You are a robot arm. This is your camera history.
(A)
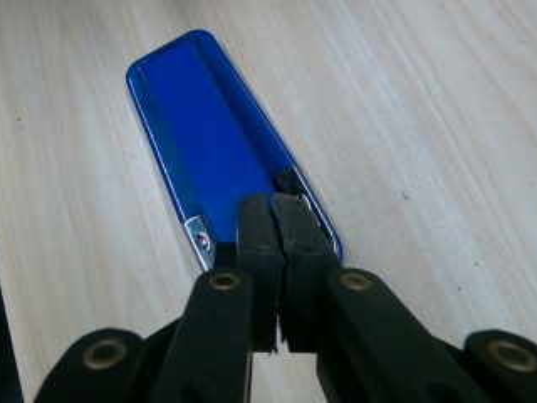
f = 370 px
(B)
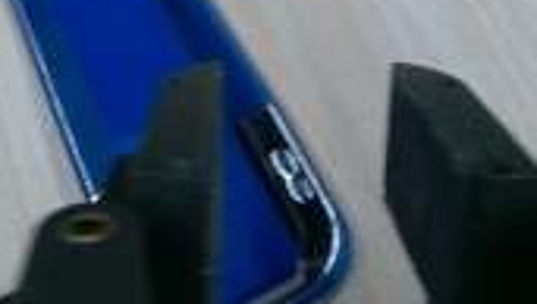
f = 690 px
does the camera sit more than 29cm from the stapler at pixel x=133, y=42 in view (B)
No
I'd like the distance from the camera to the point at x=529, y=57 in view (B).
19.5cm
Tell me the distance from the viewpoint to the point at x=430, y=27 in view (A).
17.8cm
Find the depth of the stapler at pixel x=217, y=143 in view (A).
15.8cm
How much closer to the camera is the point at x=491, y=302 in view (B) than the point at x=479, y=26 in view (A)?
9.7cm
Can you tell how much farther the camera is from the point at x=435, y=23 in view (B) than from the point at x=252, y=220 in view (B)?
2.9cm
